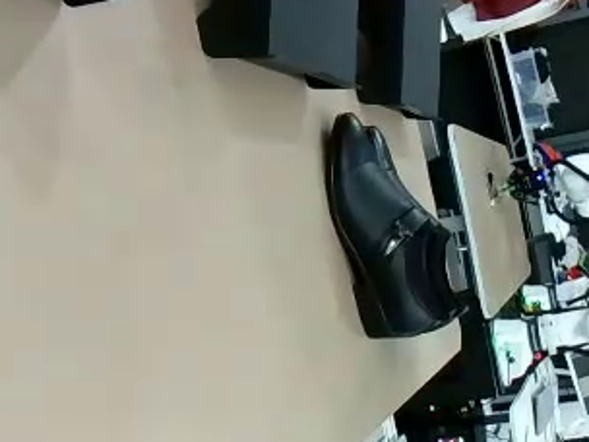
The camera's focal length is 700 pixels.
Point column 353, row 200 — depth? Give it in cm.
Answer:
78.6
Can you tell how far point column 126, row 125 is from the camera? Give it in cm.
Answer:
49.0
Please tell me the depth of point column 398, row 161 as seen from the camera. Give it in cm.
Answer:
107.9
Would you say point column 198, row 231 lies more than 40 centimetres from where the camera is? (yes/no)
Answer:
Yes
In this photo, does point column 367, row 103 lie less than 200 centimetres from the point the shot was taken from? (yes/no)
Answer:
Yes
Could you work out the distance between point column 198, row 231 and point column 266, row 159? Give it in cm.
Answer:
15.4
